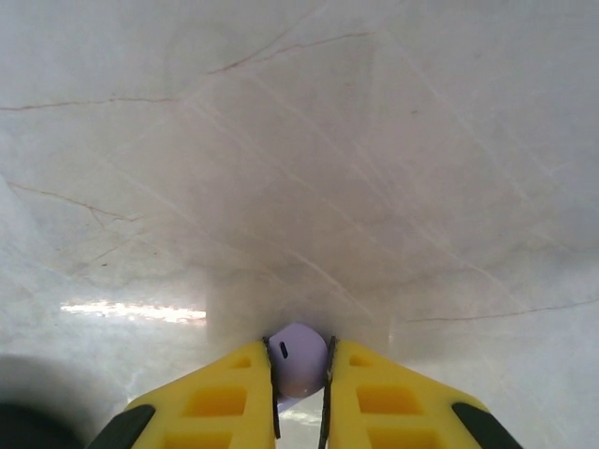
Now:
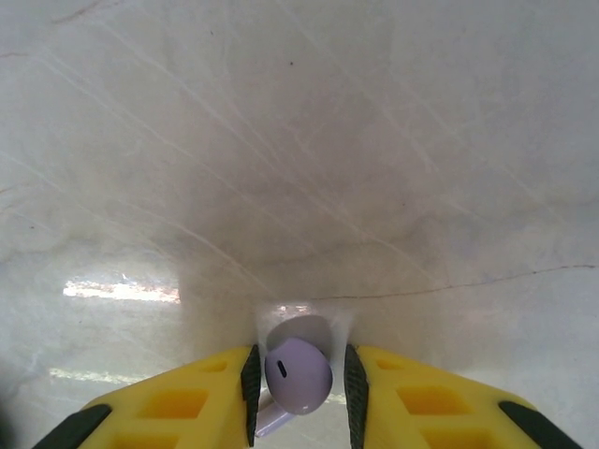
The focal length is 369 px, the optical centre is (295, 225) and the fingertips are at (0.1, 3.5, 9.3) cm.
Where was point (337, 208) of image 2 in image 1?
[440, 238]
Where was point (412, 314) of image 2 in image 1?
[497, 335]
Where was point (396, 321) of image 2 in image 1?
[482, 341]
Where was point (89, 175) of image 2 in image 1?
[217, 206]
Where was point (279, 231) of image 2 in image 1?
[385, 258]
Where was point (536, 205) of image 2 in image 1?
out of view
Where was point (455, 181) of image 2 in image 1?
[547, 216]
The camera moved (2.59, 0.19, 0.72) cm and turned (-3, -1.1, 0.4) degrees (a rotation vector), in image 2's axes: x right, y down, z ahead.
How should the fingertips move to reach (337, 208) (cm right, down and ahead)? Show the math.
Same point in image 1: (440, 238)
Lens distortion: small
Without the rotation = (440, 238) rotated by (3, 1.1, -0.4) degrees = (448, 218)
Disparity in x = 448 − 337 = 111 px
Pixels from centre = 448 − 295 = 153 px
Depth = (focal length × move right − pixels from centre × move ahead) ÷ disparity = (369 × 2.59 − 153 × 0.72) ÷ 111 = (955.71 − 110.16) ÷ 111 = 845.55 ÷ 111 = 7.6 cm
Right of the camera = (x − centre x) × depth ÷ focal length = (337 − 295) × 7.6 ÷ 369 = 0.9 cm
Down from the camera = (y − centre y) × depth ÷ focal length = (208 − 225) × 7.6 ÷ 369 = -0.4 cm
Offset = (right, down, depth) − fingertips = (0.9, -0.4, 7.6) − (0.1, 3.5, 9.3) = (0.8, -3.9, -1.7) cm
Would the fingertips close on that exact spot? no
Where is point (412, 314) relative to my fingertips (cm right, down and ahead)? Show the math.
Same point in image 1: (497, 335)
Lens distortion: small
Without the rotation = (497, 335) rotated by (3, 1.1, -0.4) degrees = (504, 314)
Disparity in x = 504 − 412 = 92 px
Pixels from centre = 504 − 295 = 209 px
Depth = (focal length × move right − pixels from centre × move ahead) ÷ disparity = (369 × 2.59 − 209 × 0.72) ÷ 92 = (955.71 − 150.48) ÷ 92 = 805.23 ÷ 92 = 8.8 cm
Right of the camera = (x − centre x) × depth ÷ focal length = (412 − 295) × 8.8 ÷ 369 = 2.8 cm
Down from the camera = (y − centre y) × depth ÷ focal length = (314 − 225) × 8.8 ÷ 369 = 2.1 cm
Offset = (right, down, depth) − fingertips = (2.8, 2.1, 8.8) − (0.1, 3.5, 9.3) = (2.7, -1.4, -0.5) cm
Would the fingertips close on that exact spot? maybe
